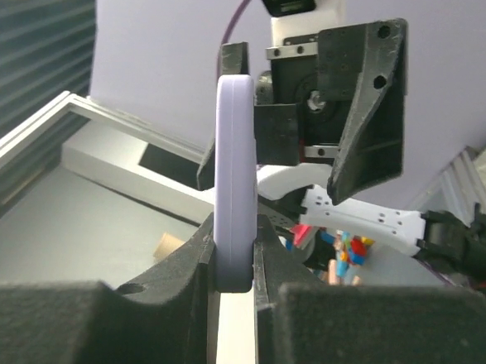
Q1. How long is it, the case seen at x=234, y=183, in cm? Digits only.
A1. 7.1

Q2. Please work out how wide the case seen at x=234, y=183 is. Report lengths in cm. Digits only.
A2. 1.3

